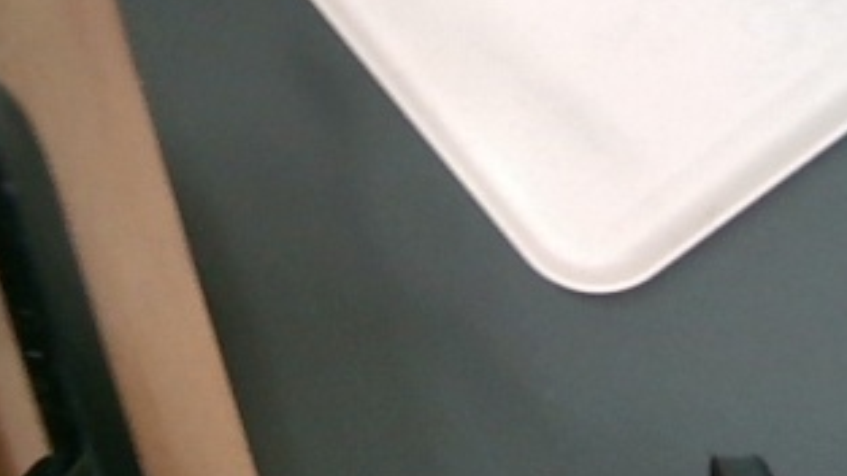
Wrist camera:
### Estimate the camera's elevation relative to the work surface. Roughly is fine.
41 centimeters.

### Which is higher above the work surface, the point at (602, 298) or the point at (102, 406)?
The point at (102, 406).

